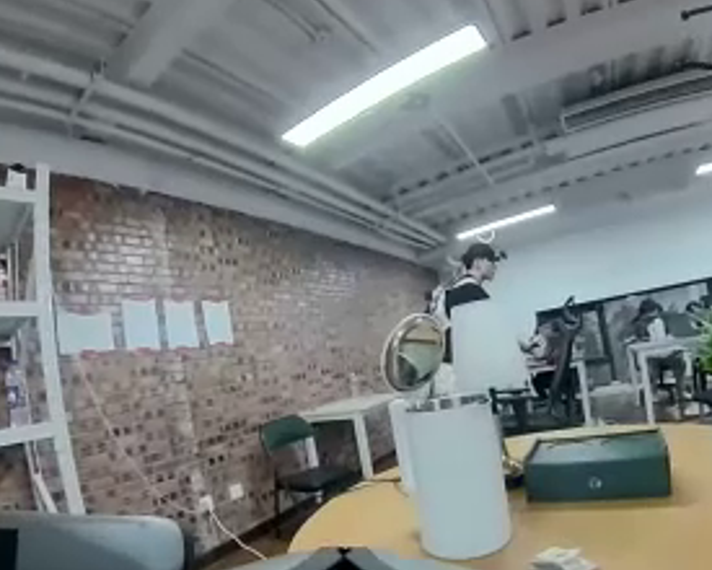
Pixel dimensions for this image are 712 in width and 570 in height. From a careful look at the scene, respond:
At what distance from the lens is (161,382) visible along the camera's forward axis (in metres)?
2.153

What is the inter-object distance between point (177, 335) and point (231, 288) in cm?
60.3

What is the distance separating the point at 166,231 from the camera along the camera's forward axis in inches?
97.87

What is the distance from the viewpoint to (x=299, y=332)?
328.9cm

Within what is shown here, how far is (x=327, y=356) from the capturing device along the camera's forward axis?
350.4cm

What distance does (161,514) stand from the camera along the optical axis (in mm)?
1851

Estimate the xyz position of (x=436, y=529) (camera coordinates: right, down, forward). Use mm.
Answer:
(119, 350, 491)

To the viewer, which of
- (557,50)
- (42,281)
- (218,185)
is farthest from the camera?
(218,185)

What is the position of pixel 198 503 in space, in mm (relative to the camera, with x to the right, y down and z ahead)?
(-978, 1307, 2051)

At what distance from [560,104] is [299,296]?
2.952 metres

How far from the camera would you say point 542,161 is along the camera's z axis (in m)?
3.884

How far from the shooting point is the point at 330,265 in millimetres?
3913

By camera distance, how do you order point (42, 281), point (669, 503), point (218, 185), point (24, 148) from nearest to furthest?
point (669, 503)
point (42, 281)
point (24, 148)
point (218, 185)

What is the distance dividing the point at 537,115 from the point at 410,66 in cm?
223.1

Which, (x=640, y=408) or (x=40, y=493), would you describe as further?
(x=640, y=408)

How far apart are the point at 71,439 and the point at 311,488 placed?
1390 mm

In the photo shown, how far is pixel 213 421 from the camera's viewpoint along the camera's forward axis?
2.354m

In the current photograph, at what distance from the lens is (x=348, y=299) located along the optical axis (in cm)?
400.9

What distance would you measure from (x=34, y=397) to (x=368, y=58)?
2.821 metres

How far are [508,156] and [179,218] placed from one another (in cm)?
301.2

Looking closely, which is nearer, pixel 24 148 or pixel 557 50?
pixel 24 148

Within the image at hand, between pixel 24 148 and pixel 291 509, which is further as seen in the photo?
pixel 291 509

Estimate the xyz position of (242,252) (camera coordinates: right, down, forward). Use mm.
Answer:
(-876, -264, 3009)
